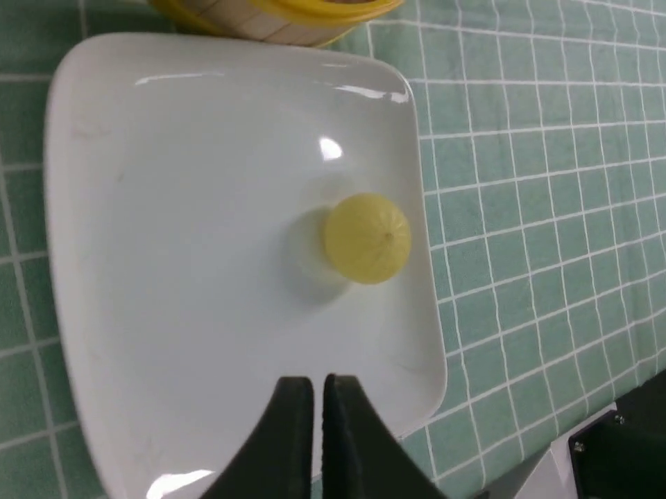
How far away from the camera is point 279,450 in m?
0.086

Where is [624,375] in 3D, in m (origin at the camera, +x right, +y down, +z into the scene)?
(0.273, 0.119, 0.610)

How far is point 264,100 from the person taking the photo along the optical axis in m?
0.346

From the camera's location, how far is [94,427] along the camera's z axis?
271 millimetres

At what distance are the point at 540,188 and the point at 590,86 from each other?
0.444 ft

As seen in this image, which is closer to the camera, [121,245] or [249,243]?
[121,245]

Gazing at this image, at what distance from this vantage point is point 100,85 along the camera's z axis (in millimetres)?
277

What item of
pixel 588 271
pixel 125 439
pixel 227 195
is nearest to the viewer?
pixel 125 439

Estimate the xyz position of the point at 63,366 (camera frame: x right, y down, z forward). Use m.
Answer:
(-0.122, 0.053, 0.278)

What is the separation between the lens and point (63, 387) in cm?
27.7

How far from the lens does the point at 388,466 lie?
3.29 inches

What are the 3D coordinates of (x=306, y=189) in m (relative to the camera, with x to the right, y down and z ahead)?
(-0.015, -0.035, 0.366)

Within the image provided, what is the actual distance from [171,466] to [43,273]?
0.113 metres

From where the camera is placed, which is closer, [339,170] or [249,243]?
[249,243]

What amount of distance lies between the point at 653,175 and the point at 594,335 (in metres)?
0.202

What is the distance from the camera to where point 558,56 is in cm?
56.6

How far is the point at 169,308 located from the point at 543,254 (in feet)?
1.124

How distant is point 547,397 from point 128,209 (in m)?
0.384

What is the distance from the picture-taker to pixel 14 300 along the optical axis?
0.867 feet

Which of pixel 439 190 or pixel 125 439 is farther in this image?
pixel 439 190

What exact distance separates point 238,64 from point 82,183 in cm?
10.6

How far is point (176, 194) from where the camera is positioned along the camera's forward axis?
0.311m

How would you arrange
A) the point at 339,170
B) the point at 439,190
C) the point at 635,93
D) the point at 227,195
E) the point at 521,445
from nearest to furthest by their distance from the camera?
the point at 227,195 → the point at 339,170 → the point at 439,190 → the point at 521,445 → the point at 635,93
